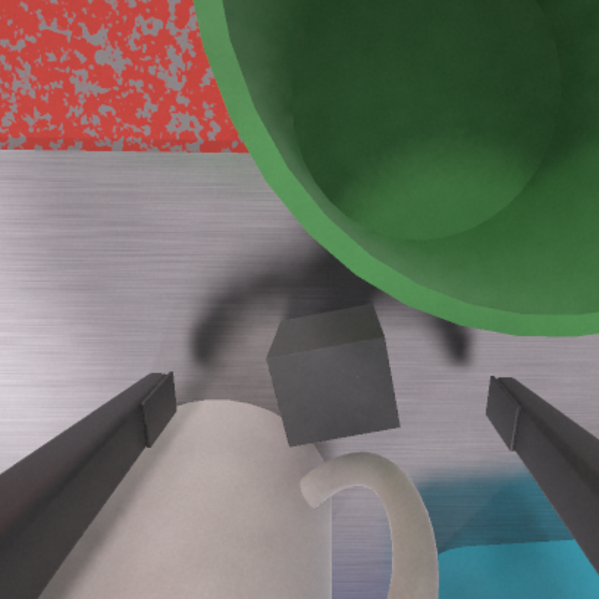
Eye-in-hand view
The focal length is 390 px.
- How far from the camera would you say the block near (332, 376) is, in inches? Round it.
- Roughly 4 inches.
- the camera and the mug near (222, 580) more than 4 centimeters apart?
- Yes.
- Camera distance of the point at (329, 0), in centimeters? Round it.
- Roughly 11 centimeters.
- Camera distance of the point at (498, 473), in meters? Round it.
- Roughly 0.15 meters.
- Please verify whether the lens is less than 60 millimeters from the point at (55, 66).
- No.
